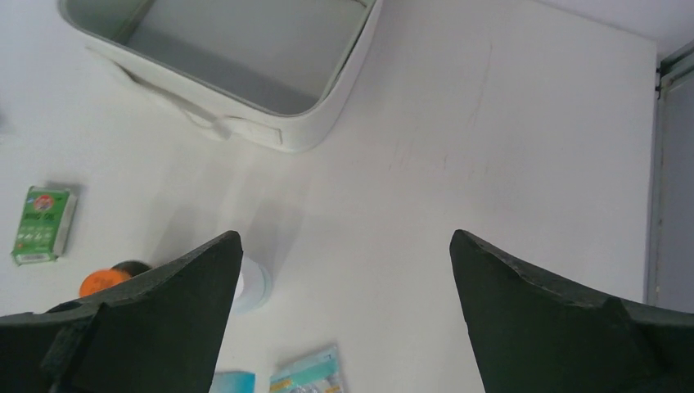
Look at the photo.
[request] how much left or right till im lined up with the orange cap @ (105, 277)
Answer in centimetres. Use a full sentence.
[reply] The horizontal offset in the image from the tool tip to the orange cap @ (105, 277) is 16.3 cm to the left.
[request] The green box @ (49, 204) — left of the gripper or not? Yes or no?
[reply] yes
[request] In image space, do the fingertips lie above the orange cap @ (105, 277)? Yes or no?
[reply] Yes.
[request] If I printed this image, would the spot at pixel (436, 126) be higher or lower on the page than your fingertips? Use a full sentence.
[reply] In the image, the spot at pixel (436, 126) appears higher than the fingertips.
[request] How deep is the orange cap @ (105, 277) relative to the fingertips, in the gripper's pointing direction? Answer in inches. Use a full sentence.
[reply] Along where the gripper points, the separation between its tips and the orange cap @ (105, 277) is 1.0 in.
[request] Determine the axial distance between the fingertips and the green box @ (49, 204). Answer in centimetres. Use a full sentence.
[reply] The along-axis distance from the fingertips to the green box @ (49, 204) works out to 11.5 cm.
